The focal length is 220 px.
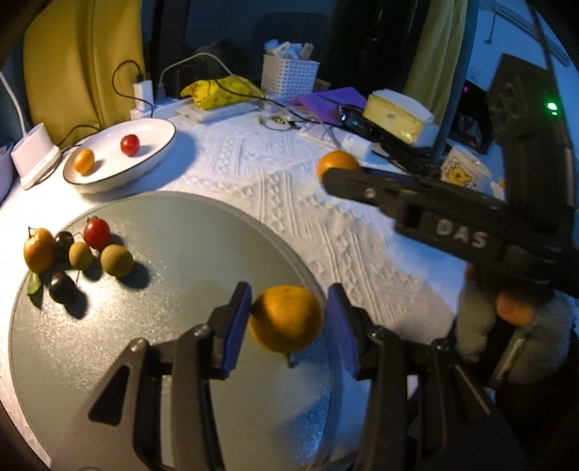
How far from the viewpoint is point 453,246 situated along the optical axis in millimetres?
68

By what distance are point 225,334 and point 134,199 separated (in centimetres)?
20.0

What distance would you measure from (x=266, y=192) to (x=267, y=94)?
11.40 inches

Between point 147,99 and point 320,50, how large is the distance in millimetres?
661

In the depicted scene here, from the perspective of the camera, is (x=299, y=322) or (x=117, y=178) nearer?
(x=299, y=322)

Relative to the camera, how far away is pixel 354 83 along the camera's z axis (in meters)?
0.812

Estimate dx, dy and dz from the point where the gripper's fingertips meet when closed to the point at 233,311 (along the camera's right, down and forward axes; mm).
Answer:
(-23, -1, -40)

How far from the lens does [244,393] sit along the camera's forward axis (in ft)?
0.363

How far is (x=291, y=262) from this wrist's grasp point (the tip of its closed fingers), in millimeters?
53

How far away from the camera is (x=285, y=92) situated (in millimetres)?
406

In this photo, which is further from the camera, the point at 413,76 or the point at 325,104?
the point at 413,76

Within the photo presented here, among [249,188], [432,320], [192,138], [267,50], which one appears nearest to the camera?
[432,320]

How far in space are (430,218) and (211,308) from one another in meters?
0.141

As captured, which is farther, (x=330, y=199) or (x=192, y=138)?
(x=192, y=138)

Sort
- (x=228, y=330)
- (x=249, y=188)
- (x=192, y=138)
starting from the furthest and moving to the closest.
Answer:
(x=192, y=138)
(x=249, y=188)
(x=228, y=330)

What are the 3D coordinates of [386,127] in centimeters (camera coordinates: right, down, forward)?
(17.2, -18.9, 33.2)

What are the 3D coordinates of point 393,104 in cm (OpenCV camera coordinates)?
(18.1, -22.4, 30.6)

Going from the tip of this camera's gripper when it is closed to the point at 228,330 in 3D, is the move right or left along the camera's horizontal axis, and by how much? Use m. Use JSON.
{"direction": "left", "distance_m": 0.023}

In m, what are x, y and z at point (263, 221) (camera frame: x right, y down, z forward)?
(-0.023, -0.013, 0.210)

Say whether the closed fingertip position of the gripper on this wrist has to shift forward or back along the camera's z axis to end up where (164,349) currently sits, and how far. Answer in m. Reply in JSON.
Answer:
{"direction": "back", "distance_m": 0.062}

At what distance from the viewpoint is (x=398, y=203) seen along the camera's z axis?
82mm

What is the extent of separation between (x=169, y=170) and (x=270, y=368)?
0.241m

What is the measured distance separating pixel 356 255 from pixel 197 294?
0.144m

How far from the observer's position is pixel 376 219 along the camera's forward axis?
241 millimetres

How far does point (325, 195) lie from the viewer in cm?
25.2

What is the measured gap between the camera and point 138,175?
204 mm

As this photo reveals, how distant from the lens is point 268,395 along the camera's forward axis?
112mm
